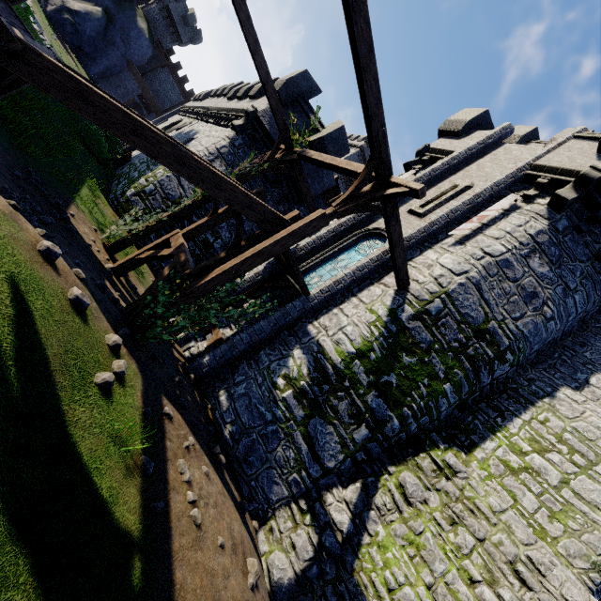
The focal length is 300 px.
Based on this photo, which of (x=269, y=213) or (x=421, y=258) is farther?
(x=421, y=258)

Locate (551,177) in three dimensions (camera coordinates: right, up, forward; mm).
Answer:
(8366, 4081, 10008)

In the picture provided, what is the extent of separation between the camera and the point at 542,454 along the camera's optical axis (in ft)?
26.4

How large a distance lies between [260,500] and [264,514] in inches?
14.2

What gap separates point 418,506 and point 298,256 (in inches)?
347

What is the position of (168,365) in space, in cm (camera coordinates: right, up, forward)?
(-338, -167, 769)

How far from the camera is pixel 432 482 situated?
792cm

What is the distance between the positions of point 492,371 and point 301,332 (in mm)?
5770

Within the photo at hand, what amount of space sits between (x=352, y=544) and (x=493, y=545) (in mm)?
3147

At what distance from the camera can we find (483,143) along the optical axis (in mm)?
13133

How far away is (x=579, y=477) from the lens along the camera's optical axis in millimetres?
7477

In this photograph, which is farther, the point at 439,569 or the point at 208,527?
the point at 439,569

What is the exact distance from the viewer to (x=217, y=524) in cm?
523

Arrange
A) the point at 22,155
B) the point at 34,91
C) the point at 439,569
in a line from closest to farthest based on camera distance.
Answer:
the point at 439,569 < the point at 22,155 < the point at 34,91

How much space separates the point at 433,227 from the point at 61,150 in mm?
14925

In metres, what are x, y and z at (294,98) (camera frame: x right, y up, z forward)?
(-0.31, 10.15, 15.07)

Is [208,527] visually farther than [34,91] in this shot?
No

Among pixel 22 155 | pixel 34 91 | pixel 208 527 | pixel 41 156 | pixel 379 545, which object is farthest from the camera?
pixel 34 91

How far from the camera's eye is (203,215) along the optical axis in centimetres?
1486

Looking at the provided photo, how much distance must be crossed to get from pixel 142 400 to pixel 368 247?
9.27 metres

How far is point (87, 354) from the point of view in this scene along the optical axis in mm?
4375

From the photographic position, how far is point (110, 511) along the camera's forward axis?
359 cm

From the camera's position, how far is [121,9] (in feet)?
128
